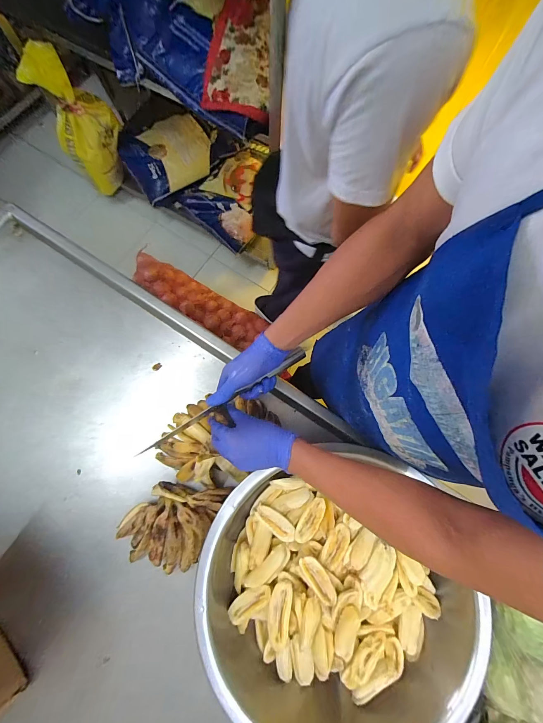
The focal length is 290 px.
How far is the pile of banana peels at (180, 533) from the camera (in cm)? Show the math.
Edge pixels: (208, 488), (167, 574)
True size: about 18.3 cm
Size in the image = sqrt((208 - 167)^2 + (574 - 488)^2) = 95 px
Depth = focal length * true size / size in the image = 290 * 18.3 / 95 = 55.9 cm
